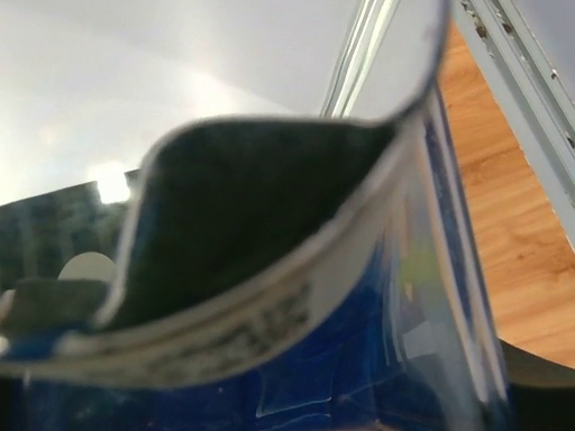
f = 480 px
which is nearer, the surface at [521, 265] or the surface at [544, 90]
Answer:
surface at [521, 265]
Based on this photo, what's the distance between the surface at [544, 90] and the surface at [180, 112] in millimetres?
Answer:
284
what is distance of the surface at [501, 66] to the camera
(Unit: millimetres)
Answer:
379
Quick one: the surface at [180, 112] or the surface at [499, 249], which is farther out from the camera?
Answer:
surface at [499, 249]
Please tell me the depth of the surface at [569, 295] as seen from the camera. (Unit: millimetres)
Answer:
307
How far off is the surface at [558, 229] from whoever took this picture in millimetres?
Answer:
320
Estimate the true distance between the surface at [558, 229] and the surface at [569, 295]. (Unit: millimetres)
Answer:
44
